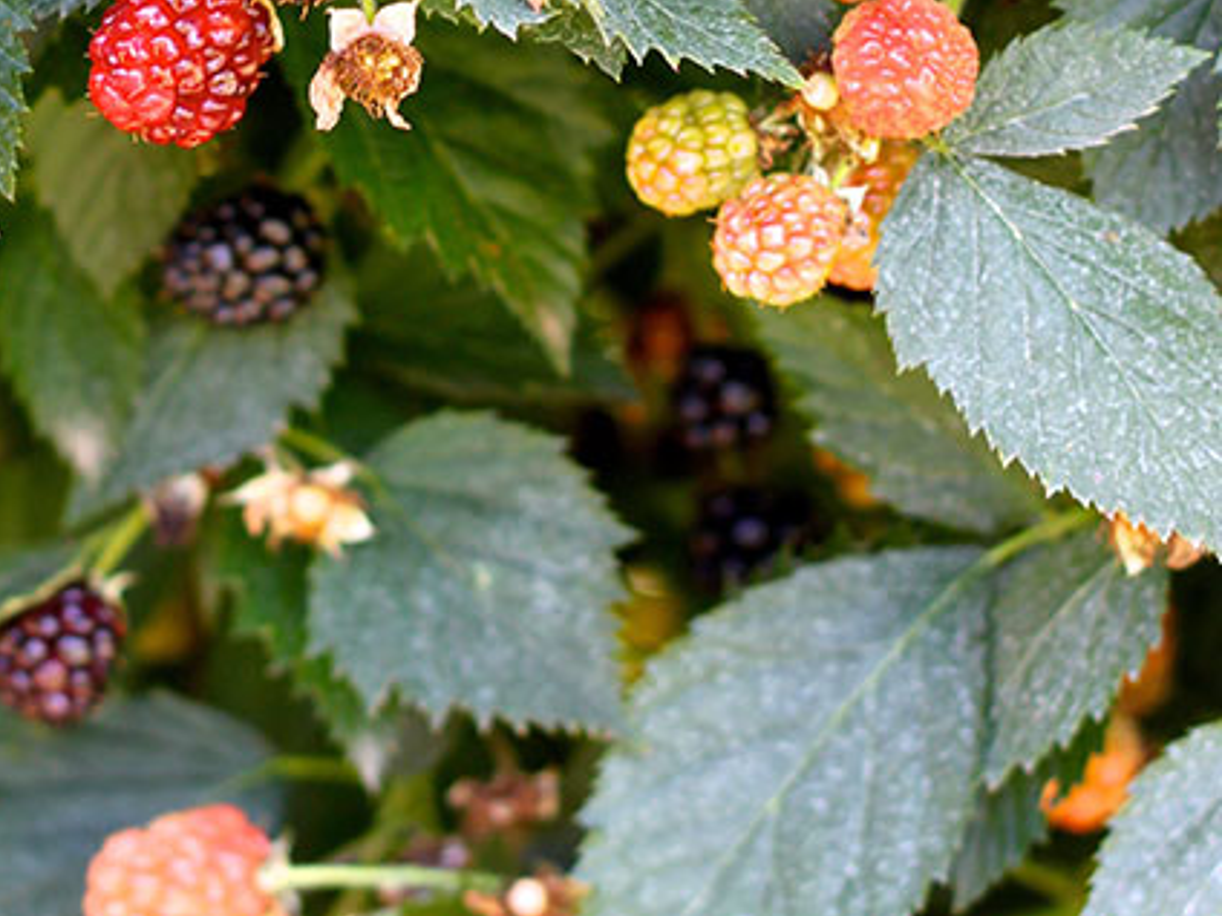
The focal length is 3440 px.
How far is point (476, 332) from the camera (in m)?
0.45
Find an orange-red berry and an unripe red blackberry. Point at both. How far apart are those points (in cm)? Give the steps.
Orange-red berry: at (183, 888), depth ≈ 42.6 cm
Unripe red blackberry: at (180, 47), depth ≈ 34.7 cm
Offset in the image plane ≈ 10.0 cm
Depth offset = 42.6 − 34.7 = 7.9 cm
Total distance = √(offset in the image plane² + depth offset²) = √(10.0² + 7.9²) = 12.7 cm
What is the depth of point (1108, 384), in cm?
35.2
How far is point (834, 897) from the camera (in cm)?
40.2
